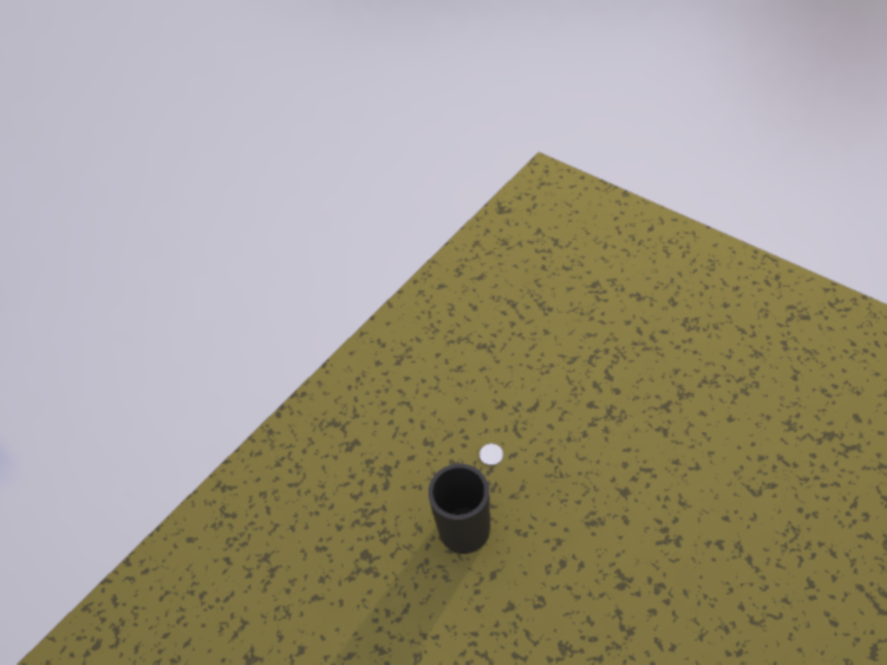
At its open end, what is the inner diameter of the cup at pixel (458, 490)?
roughly 4.1 centimetres
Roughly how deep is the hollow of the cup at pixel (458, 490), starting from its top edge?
roughly 6.9 centimetres
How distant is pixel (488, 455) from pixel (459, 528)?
roughly 10.9 centimetres
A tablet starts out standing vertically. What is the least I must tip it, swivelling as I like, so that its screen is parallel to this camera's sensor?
roughly 52°
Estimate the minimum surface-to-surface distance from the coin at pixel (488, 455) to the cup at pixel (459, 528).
roughly 4.2 centimetres
